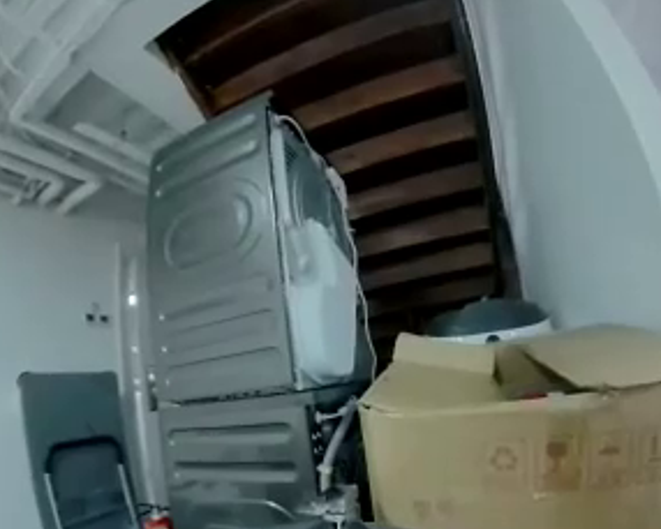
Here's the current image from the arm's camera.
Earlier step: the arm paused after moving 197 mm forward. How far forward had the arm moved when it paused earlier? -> 197 mm
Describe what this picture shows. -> Two grey metal appliances are stacked in a white room with pipes overhead, next to an open cardboard box and beneath a dark wooden slatted structure.
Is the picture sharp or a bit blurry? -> The picture is a bit blurry, with fine details looking soft.
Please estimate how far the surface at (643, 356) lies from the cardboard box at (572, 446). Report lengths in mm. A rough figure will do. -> They're about 208mm apart.
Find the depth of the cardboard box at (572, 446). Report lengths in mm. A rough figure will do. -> 287mm, roughly.
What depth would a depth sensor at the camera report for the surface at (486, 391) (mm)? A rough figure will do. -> About 665mm.
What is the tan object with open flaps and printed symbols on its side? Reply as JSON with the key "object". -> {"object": "cardboard box"}
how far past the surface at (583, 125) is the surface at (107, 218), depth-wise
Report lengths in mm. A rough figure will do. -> By about 1625mm.
